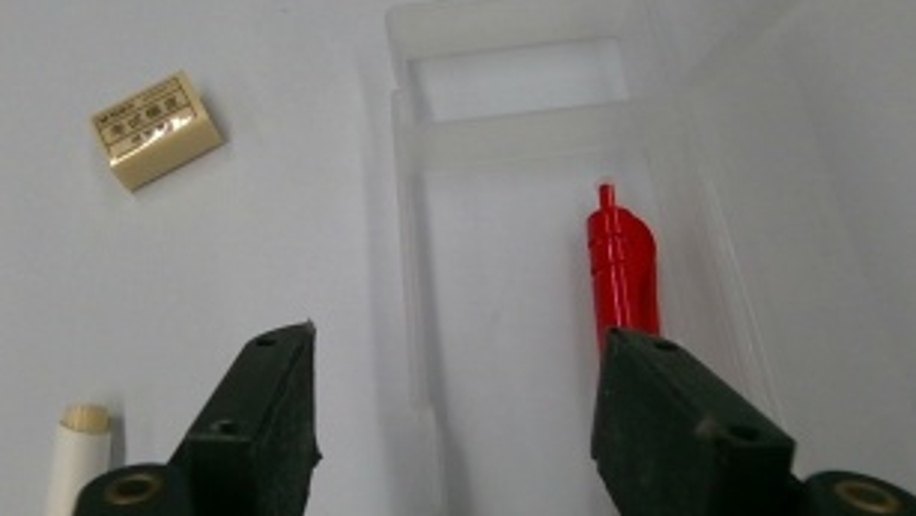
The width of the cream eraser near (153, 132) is 1.2in.
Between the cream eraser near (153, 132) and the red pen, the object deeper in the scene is the cream eraser.
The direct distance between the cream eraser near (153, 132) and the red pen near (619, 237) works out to 5.1in.
